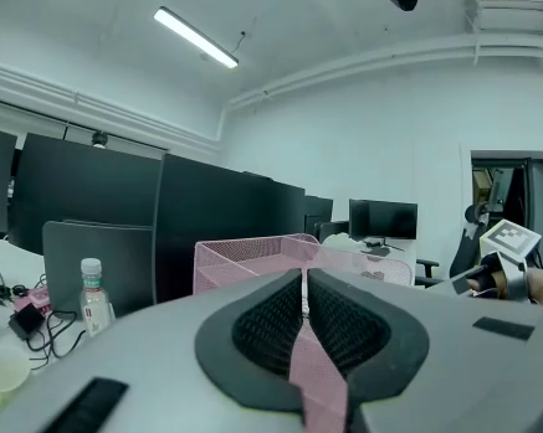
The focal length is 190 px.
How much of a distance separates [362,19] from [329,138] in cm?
148.4

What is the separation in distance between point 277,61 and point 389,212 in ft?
8.38

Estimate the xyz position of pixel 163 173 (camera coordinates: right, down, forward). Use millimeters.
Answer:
(-201, -73, 322)

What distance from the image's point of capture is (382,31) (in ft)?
4.13

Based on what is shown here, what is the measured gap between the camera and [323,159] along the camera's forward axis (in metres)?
2.12

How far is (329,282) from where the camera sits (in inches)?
3.66

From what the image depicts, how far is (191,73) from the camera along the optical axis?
7.633 ft

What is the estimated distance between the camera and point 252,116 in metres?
2.91

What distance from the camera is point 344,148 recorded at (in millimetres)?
1936

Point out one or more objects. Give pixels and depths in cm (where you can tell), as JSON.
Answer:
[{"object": "water bottle", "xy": [91, 289]}, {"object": "organizer", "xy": [245, 261], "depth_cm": 40.4}]

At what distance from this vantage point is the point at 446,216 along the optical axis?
50.11 inches

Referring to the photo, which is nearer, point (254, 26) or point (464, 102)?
point (464, 102)

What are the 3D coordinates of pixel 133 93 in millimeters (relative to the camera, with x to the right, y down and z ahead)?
(-1889, -1494, 1896)

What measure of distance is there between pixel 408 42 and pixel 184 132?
3.03 m

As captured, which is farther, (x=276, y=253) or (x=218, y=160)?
(x=218, y=160)

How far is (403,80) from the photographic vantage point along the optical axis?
4.658 feet

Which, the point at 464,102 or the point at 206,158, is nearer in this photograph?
the point at 464,102

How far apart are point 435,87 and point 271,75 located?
7.650 feet
